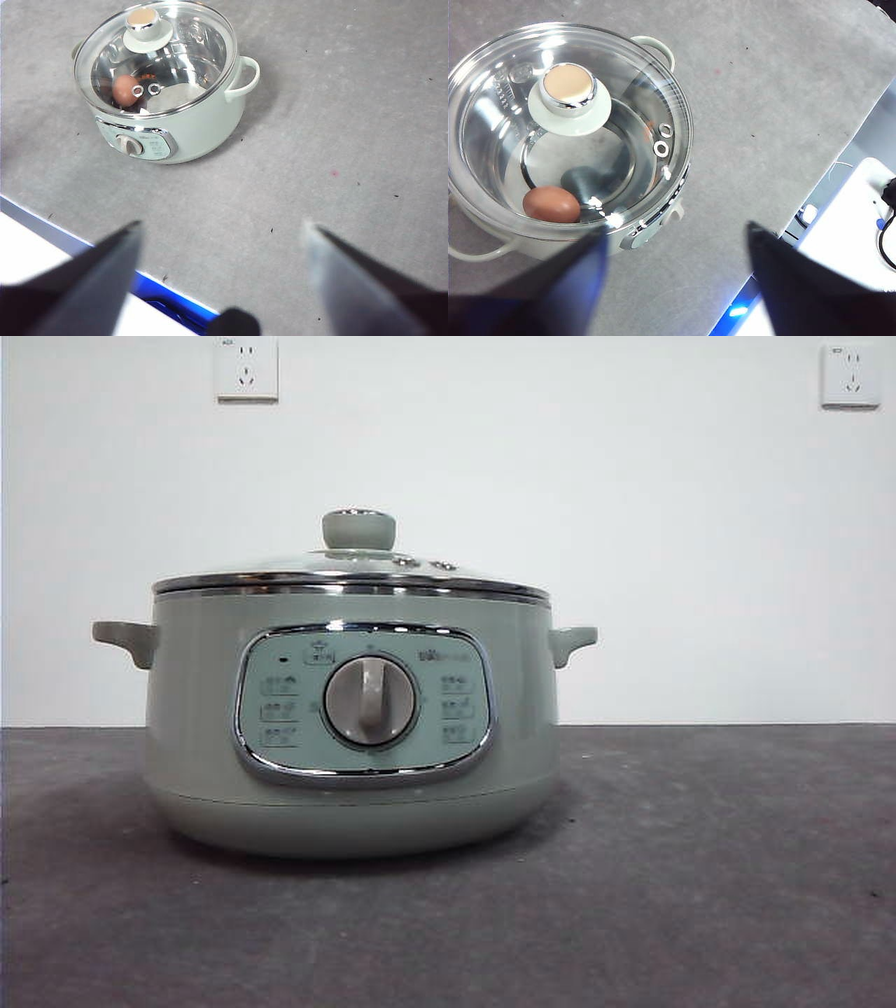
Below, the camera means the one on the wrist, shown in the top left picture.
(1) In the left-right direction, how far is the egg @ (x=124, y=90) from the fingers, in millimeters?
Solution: 163 millimeters left
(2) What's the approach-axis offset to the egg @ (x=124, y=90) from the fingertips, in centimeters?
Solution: approximately 39.9 centimeters
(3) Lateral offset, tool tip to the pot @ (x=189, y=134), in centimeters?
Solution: 5.5 centimeters left
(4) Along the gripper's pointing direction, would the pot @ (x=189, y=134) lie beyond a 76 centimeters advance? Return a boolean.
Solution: false
